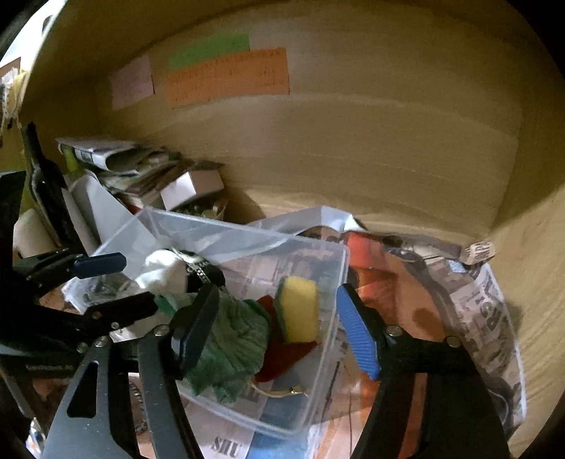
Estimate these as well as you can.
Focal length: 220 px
**Question:** Need to know how much deeper the point at (320, 178) is than the point at (308, 313). Use inches. Answer in a sentence.
**Answer:** The point at (320, 178) sits 5.2 in further back.

**Question:** Find the real distance, not the image one, between the point at (122, 277) and the point at (133, 255). Use inches. Tell me briefly.
**Answer:** Just about 2.4 in.

**Question:** Depth to the point at (133, 255), please. Use inches. Tell me briefly.
**Answer:** About 9.2 in from the camera.

**Question:** Please compute the straight-line distance between the point at (308, 313) and the point at (198, 313). Use inches. Tell me briefly.
**Answer:** 3.4 in or so.

**Question:** please estimate depth for the point at (163, 237)
Use inches. Tell me briefly.
**Answer:** About 11.1 in.

**Question:** What is the range offset of the point at (432, 226) behind the point at (198, 313), in inches? Tell me briefly.
**Answer:** Around 6.5 in deeper.

